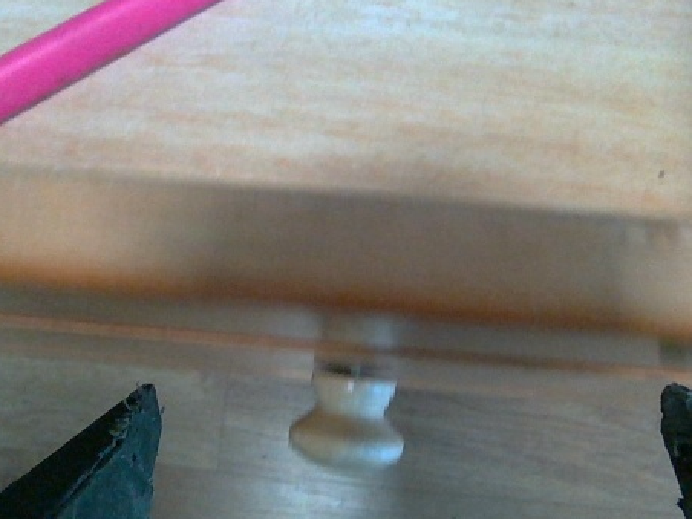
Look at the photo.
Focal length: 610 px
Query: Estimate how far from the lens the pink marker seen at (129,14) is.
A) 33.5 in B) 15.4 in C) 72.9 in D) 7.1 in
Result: D) 7.1 in
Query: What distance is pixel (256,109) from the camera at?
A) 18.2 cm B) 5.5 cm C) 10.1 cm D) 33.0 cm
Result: A) 18.2 cm
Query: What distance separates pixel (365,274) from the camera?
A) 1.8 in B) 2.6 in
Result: B) 2.6 in
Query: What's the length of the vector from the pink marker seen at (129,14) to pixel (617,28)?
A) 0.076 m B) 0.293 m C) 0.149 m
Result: C) 0.149 m
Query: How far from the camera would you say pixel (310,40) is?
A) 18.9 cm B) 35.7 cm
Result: A) 18.9 cm
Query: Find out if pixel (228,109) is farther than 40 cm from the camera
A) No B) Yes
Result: A) No
